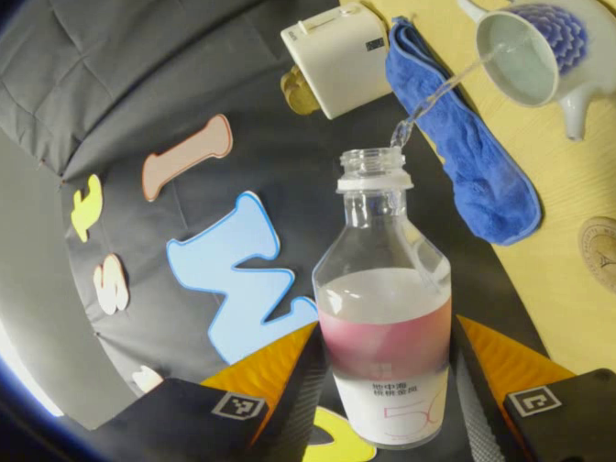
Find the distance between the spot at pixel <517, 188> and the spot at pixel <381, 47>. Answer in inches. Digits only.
14
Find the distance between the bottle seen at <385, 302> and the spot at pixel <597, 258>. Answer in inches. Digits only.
11
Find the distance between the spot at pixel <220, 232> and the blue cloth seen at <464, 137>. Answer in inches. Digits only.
22
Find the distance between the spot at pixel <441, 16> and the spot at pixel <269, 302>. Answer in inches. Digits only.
25
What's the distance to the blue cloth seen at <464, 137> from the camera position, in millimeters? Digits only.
321
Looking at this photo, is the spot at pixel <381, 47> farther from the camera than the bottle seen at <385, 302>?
yes
